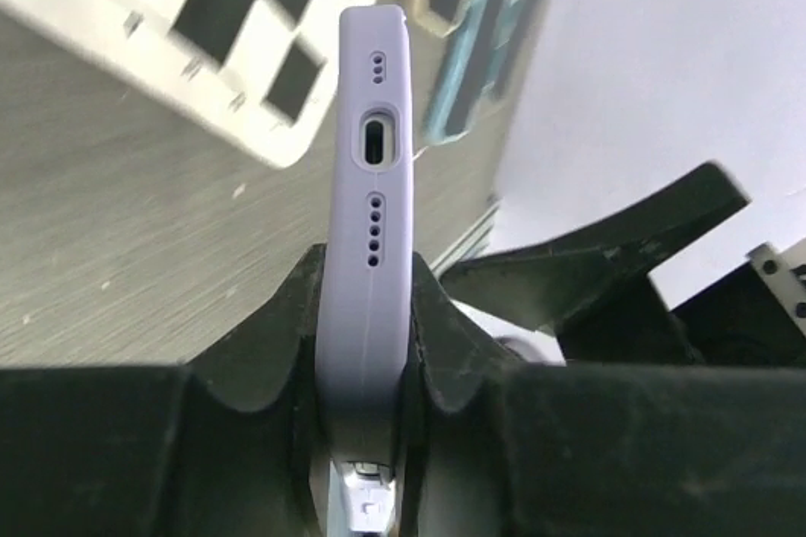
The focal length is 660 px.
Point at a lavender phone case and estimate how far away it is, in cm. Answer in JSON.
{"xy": [364, 309], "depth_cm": 9.3}
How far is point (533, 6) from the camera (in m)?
0.63
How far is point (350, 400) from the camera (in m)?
0.09
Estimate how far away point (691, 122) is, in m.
0.72
